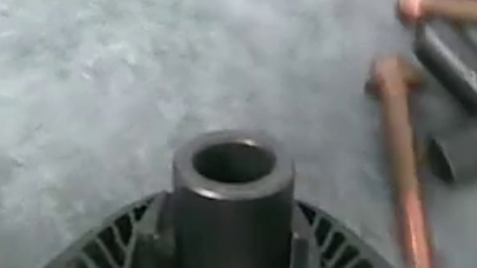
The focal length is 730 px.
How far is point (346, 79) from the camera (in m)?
0.265
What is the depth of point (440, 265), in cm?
23.2
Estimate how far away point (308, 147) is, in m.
0.253
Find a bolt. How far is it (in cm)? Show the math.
Position in the image: (395, 76)
Edges: (393, 55), (403, 254)
Size in pixels = √((403 - 393)² + (254 - 55)²) = 199 px
Physical size ≈ 6.7 cm
Distance from the camera = focal length × physical size / size in pixels = 730 × 6.7 / 199 = 24.6 cm
